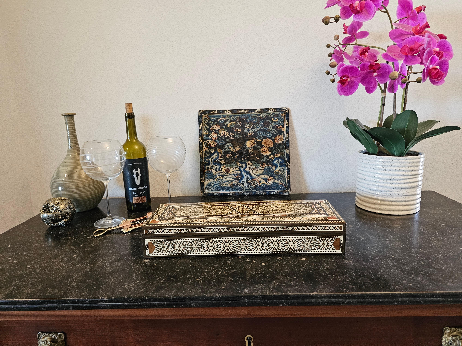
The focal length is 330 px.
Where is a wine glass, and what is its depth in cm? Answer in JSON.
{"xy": [103, 170], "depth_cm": 90.1}
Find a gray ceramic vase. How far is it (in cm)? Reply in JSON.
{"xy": [75, 175], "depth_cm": 102.3}
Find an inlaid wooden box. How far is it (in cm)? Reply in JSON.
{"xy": [244, 228], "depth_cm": 72.9}
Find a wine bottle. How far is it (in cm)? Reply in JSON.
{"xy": [135, 167], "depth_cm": 98.6}
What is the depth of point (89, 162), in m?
0.899
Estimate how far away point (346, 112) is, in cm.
113.2
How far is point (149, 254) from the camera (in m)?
0.742
